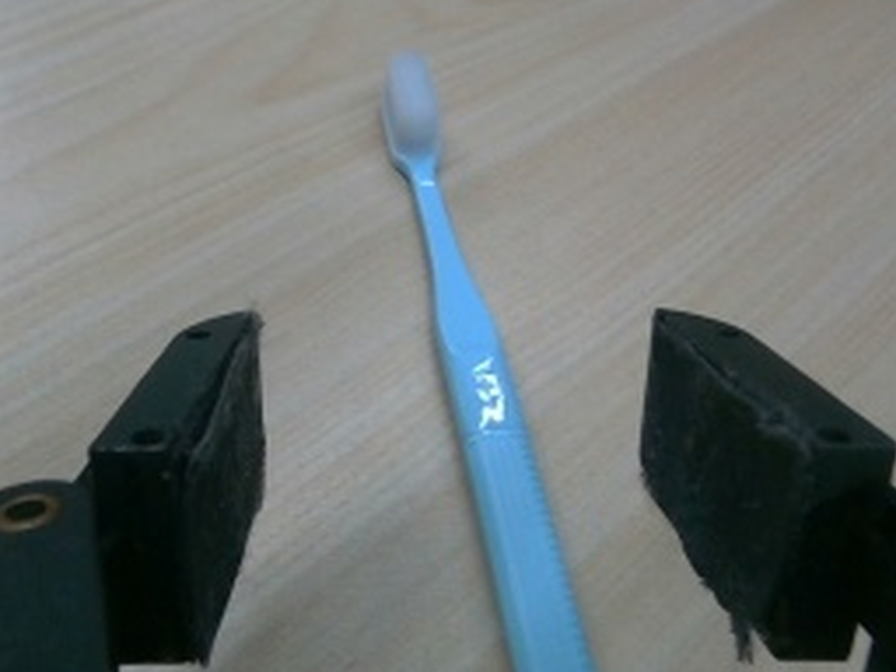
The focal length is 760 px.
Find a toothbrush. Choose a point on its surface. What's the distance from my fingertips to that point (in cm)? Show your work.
Where the fingertips would meet: at (460, 362), depth ≈ 11.4 cm
Toothbrush: at (547, 652), depth ≈ 12.2 cm
Forward = object depth - fingertip depth = 12.2 - 11.4 = 0.8 cm
Right of the fingertips ≈ 1.5 cm
Down from the fingertips ≈ 4.8 cm
Distance = √(forward² + right² + down²) = √(0.8² + 1.5² + 4.8²) = 5.1 cm
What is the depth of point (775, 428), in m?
0.072
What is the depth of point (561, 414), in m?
0.153
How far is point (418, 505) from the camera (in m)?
0.140
